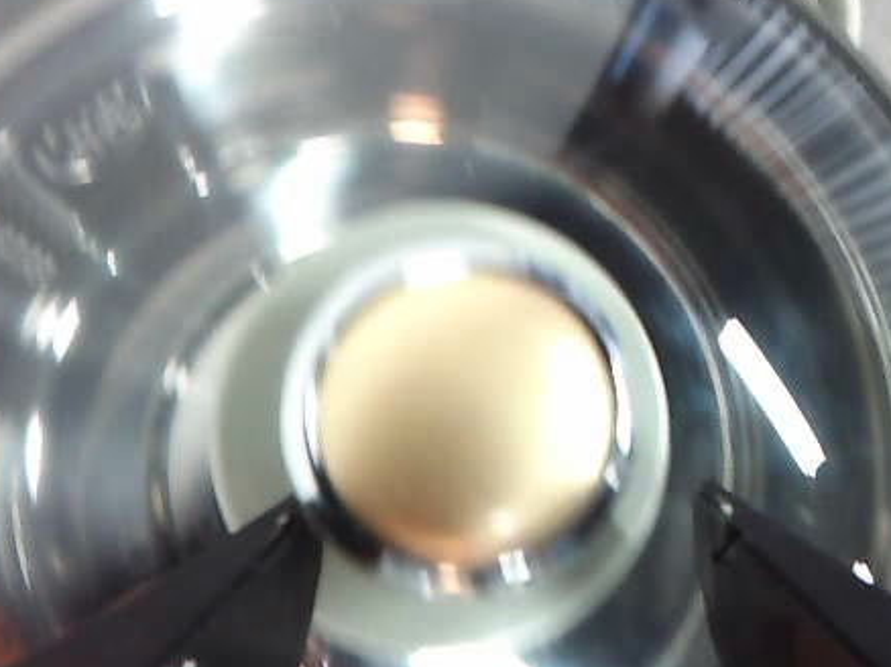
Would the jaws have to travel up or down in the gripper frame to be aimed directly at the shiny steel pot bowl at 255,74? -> To aim directly at the shiny steel pot bowl at 255,74, the end effector must shift, in its own frame, up.
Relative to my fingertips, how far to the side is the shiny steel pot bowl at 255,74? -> 5.8 cm left to line up with the shiny steel pot bowl at 255,74.
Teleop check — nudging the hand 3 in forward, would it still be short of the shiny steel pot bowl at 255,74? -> yes
